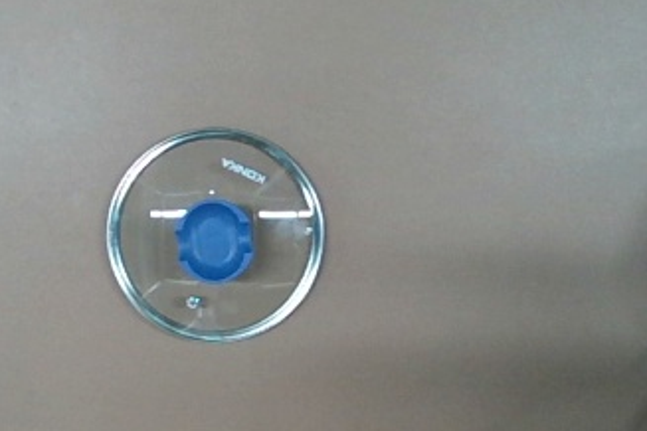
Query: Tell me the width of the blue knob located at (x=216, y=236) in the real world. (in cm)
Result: 5.5cm.
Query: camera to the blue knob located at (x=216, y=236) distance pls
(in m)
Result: 0.573m.
